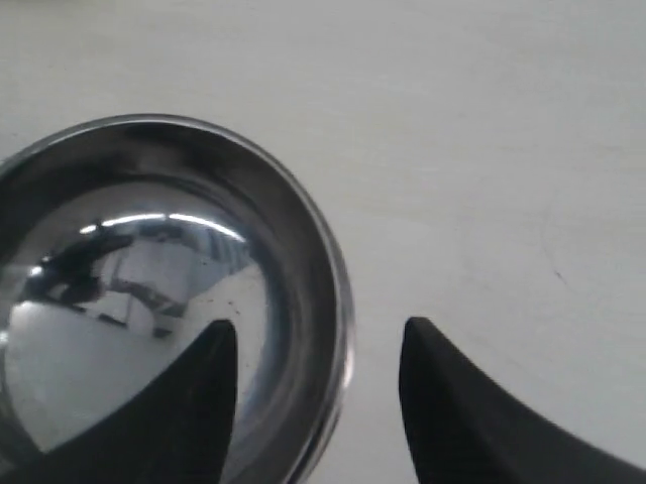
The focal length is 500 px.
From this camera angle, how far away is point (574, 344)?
0.204 metres

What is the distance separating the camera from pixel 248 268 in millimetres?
213

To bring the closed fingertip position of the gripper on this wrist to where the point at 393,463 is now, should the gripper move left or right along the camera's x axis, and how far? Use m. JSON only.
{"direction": "right", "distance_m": 0.029}

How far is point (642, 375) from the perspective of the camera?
0.649ft

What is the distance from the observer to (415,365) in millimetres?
94

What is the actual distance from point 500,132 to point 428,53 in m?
0.055

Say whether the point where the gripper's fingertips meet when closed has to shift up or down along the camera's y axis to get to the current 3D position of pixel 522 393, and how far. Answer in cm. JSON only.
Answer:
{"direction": "down", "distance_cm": 3.7}

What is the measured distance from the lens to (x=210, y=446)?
7.9 centimetres

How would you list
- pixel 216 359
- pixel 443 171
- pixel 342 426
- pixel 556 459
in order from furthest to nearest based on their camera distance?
pixel 443 171, pixel 342 426, pixel 216 359, pixel 556 459

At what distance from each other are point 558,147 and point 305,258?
4.98 inches

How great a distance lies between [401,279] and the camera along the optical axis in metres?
0.220

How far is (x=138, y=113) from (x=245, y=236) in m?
0.098

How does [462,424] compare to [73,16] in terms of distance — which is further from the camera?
[73,16]

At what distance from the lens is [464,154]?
0.233 metres

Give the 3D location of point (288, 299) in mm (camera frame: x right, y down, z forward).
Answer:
(-14, 33, 209)

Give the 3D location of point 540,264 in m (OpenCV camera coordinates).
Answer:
(0.094, 0.018, 0.215)

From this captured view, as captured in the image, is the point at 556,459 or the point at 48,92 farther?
the point at 48,92

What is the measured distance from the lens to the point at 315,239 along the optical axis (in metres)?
0.215

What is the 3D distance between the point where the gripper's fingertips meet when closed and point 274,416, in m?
0.090

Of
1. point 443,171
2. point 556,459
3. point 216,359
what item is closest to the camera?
point 556,459

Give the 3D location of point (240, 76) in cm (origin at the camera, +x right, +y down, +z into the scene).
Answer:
(-4.2, -7.6, 26.0)

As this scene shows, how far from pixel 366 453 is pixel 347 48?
0.191 m

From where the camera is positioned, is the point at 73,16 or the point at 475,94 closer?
the point at 475,94

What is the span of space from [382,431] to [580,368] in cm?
8.4

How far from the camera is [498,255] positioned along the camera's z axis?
0.218 m

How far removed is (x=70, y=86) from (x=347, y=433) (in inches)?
8.91

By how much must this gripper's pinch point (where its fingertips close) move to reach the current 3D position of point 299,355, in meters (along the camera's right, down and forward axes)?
(-0.009, 0.022, 0.083)
